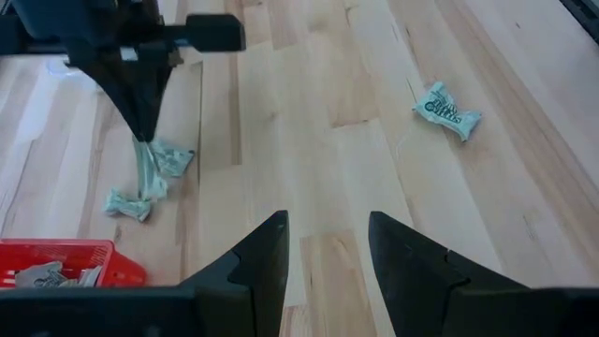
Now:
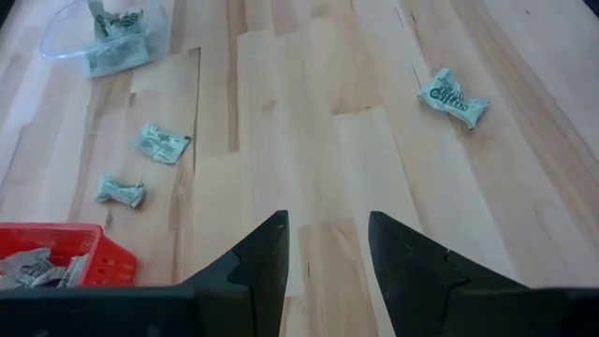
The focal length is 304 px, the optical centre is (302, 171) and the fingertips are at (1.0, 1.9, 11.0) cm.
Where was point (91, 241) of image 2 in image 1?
[101, 255]
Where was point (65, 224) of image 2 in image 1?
[75, 240]
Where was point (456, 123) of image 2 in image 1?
[451, 135]
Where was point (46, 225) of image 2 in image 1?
[57, 241]
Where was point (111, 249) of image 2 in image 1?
[121, 263]
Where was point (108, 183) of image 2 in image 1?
[115, 197]
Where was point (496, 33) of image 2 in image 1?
[488, 46]
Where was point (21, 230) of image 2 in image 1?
[34, 246]
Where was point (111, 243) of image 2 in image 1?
[121, 257]
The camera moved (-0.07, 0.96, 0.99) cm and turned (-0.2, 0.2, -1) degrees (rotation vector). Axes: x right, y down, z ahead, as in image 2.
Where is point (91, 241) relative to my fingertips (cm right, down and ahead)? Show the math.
Match in image 1: (101, 255)
Lens distortion: small, but the point shifts too little to triangulate reliably
Depth ≈ 21.6 cm
Right of the camera ≈ -15.2 cm
Down from the camera ≈ 5.1 cm
From the fingertips = (right, down, depth) - fingertips = (-15.2, 5.1, 21.6) - (1.0, 1.9, 11.0) = (-16.2, 3.2, 10.6) cm
Between the fingers? no
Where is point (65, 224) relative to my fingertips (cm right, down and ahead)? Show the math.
Match in image 1: (75, 240)
Lens distortion: small, but the point shifts too little to triangulate reliably
Depth ≈ 20.8 cm
Right of the camera ≈ -16.5 cm
Down from the camera ≈ 3.7 cm
From the fingertips = (right, down, depth) - fingertips = (-16.5, 3.7, 20.8) - (1.0, 1.9, 11.0) = (-17.5, 1.8, 9.8) cm
Between the fingers? no
